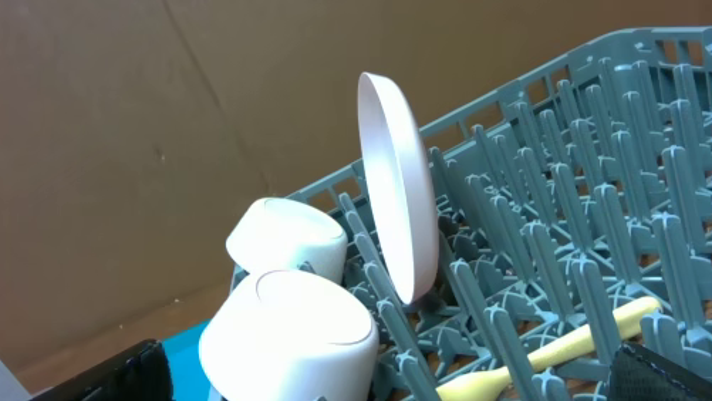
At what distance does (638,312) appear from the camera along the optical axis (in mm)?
270

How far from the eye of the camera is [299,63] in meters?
0.568

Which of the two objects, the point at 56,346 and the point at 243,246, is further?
the point at 56,346

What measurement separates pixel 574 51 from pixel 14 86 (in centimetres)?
66.4

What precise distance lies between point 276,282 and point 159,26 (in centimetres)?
38.8

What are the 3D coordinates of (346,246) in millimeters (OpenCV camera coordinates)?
(-9, 44, 444)

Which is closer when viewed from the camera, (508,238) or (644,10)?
(508,238)

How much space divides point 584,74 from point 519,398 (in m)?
0.396

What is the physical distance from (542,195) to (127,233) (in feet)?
1.803

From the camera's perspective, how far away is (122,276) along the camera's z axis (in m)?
0.690

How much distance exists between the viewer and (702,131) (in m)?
0.376

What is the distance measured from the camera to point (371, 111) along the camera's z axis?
1.329ft

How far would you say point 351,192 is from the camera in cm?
55.7

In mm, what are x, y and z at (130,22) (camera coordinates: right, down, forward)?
(-261, -207, 549)

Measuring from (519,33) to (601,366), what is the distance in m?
0.421

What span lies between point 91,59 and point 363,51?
0.322 m

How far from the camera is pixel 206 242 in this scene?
0.667 m

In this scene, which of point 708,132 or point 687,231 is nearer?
point 687,231

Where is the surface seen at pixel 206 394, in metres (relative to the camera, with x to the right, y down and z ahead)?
(-0.144, 0.188, 0.458)

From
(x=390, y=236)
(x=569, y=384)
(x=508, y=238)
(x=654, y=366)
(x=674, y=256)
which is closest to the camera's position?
(x=654, y=366)

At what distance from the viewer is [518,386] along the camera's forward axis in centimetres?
25.2

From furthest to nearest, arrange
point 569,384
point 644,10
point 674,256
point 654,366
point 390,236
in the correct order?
point 644,10 → point 390,236 → point 569,384 → point 674,256 → point 654,366

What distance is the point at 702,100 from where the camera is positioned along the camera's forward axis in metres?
0.423
